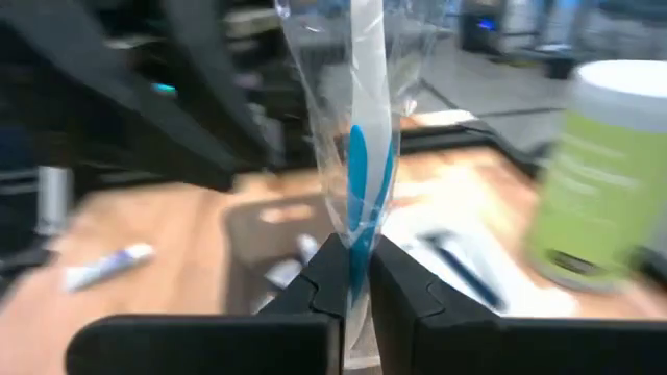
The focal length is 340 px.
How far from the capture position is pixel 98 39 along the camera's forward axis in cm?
10.1

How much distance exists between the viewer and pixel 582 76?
0.970ft

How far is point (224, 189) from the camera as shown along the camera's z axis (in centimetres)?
10.5

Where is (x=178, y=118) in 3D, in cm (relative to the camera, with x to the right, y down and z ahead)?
(-4.5, -2.1, 10.0)

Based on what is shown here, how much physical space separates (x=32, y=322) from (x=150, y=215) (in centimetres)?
18.8

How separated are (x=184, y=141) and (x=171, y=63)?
0.147 ft

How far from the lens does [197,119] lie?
0.12 meters

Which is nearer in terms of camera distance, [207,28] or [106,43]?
[106,43]

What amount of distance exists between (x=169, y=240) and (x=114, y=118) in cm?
39.9

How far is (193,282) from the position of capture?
0.40 metres

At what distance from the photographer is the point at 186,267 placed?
0.42m

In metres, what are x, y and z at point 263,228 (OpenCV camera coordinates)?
(-0.079, 0.046, 0.398)

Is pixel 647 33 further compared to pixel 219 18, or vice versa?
pixel 647 33

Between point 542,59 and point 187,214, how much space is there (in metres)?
4.67

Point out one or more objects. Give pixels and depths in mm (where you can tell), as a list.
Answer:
- clear wrapper (360,156)
- blue-and-white handle (360,234): 89 mm

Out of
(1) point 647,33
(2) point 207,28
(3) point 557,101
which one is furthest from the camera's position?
(1) point 647,33

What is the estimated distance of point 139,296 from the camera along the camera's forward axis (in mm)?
381

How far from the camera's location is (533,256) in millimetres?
379
